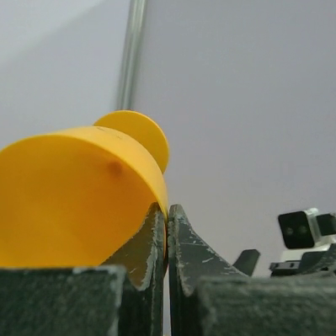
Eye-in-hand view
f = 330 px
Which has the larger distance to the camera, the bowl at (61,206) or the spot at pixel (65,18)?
spot at pixel (65,18)
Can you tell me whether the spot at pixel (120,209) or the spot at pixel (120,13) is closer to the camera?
spot at pixel (120,209)
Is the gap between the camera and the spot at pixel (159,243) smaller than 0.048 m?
no
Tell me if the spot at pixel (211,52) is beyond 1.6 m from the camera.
no
